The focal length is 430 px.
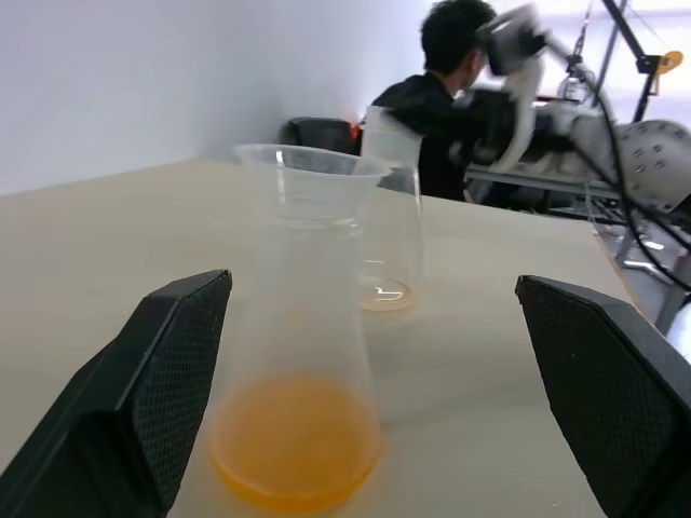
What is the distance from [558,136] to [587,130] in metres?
0.020

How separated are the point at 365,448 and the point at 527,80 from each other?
272 mm

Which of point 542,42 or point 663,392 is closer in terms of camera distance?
point 663,392

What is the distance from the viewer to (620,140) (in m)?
0.306

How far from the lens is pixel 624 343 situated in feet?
0.213

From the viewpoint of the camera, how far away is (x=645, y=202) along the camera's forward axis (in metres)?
0.308

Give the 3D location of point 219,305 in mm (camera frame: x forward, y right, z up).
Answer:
(93, -27, -10)

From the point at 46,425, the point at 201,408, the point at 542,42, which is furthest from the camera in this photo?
the point at 542,42

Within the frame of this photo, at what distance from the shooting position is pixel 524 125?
1.031 ft

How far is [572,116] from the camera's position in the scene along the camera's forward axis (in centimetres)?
31.9

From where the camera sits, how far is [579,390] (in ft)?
0.245

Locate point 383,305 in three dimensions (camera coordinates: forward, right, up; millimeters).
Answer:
(359, 33, -38)

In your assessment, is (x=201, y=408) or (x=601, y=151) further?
(x=601, y=151)

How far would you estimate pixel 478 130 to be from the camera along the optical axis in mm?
328

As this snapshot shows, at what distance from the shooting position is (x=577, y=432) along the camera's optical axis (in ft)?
0.247

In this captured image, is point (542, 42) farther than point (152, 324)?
Yes

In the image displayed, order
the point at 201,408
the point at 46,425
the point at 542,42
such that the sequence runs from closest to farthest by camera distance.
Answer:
the point at 46,425 → the point at 201,408 → the point at 542,42

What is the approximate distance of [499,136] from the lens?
0.322 m

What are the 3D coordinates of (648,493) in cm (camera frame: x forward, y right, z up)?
(6.1, 4.4, -3.4)

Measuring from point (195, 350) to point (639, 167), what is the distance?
340mm
